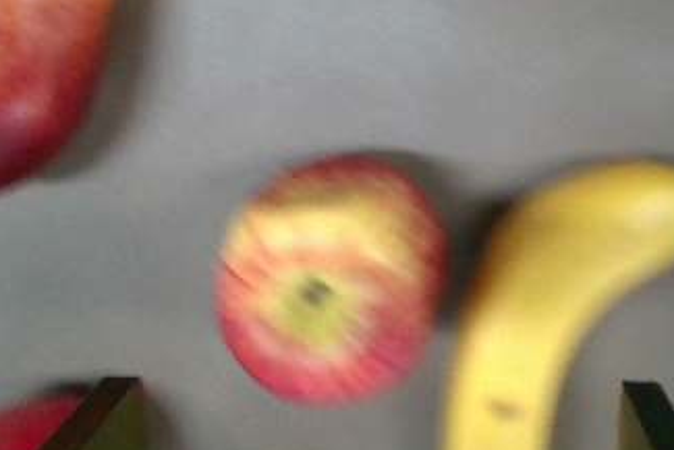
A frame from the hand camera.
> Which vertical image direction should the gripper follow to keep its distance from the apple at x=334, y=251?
Down
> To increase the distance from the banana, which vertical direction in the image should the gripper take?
Down
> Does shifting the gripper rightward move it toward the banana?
Yes
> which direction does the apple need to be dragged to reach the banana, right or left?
Right
